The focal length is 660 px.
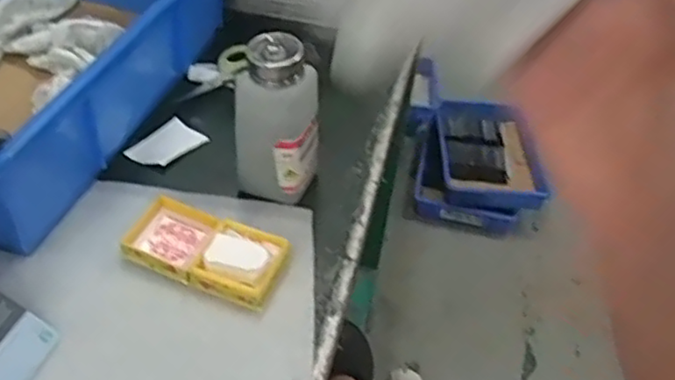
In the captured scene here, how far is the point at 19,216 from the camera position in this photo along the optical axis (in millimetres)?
421

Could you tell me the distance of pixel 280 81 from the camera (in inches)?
17.68

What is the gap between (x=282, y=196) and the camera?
0.51 m

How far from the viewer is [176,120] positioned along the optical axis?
0.57 metres

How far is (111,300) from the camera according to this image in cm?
43.0

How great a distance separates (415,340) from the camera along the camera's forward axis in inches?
55.75

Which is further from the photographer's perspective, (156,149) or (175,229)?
(156,149)

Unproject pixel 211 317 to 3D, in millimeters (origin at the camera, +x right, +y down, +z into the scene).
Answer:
(-83, 83, 427)

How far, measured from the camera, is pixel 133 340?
408 millimetres

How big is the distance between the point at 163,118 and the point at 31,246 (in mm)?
175

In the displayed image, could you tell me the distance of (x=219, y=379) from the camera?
1.292 feet

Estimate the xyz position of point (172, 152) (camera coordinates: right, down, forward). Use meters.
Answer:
(-0.139, -0.032, 0.542)

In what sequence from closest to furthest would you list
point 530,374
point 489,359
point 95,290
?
point 95,290 < point 530,374 < point 489,359

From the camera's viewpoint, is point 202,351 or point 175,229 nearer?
point 202,351

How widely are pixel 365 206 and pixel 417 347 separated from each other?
3.147ft

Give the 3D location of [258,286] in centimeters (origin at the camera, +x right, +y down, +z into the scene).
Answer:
(-5.3, 6.4, 43.5)

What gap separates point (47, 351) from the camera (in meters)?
0.40

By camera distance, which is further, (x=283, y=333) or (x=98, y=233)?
(x=98, y=233)

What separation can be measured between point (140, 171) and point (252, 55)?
153mm

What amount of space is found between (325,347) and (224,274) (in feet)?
0.27

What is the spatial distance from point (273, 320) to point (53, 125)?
20.1 centimetres

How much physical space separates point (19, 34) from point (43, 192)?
0.26 metres

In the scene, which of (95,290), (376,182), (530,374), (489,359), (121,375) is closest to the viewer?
(121,375)
